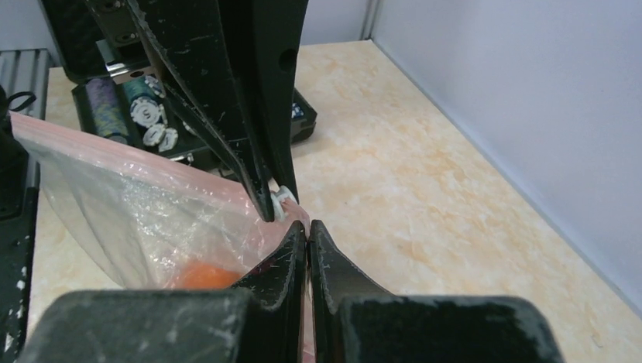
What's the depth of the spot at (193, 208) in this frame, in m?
0.191 metres.
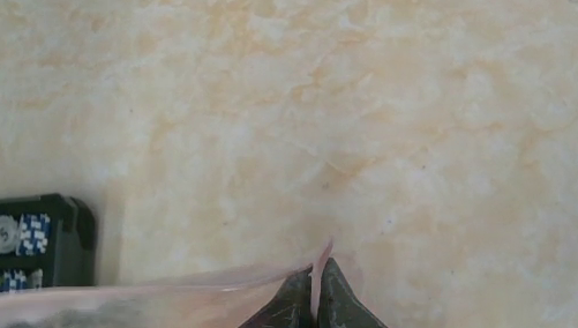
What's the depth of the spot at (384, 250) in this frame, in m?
0.413 metres.
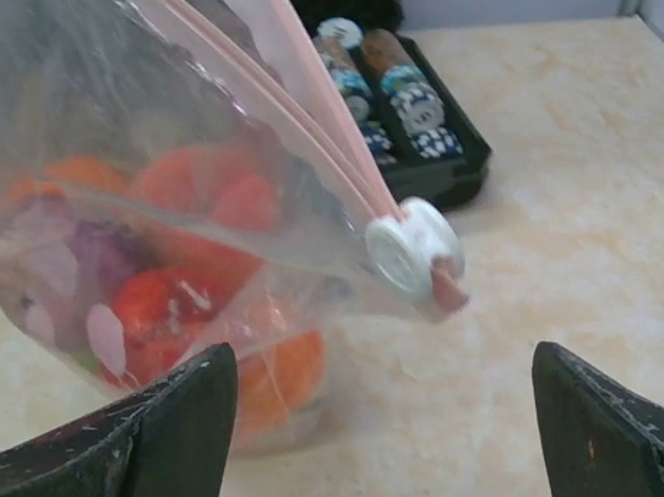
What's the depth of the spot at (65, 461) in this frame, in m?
0.084 metres.
